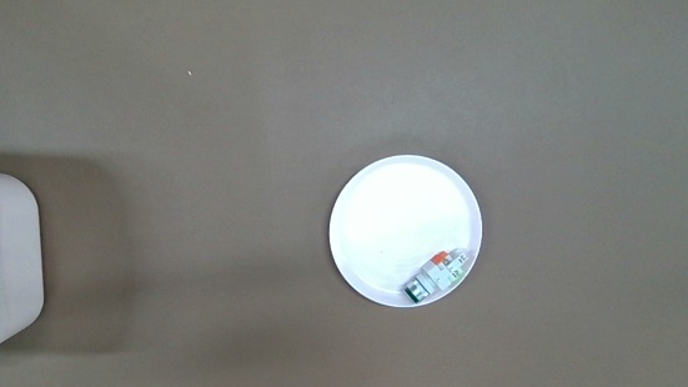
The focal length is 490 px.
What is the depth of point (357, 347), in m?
0.625
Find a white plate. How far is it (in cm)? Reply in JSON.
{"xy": [407, 209], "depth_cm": 59.3}
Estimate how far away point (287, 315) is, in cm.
61.9
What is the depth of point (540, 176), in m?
0.589
